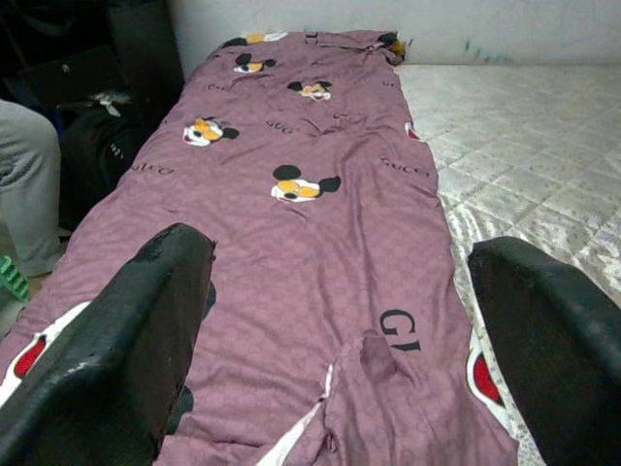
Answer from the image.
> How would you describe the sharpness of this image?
Somewhat soft and grainy.
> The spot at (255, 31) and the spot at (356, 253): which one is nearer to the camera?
the spot at (356, 253)
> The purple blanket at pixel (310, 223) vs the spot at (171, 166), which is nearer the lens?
the purple blanket at pixel (310, 223)
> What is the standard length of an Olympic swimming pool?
50 metres.
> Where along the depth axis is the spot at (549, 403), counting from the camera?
about 0.07 m
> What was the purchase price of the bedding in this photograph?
The photograph cannot show that.
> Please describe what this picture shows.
A mauve blanket printed with cartoon mouse faces and lettering is spread out beside a pale quilted surface, with two dark gripper fingers in the foreground and part of a person's leg at the left.
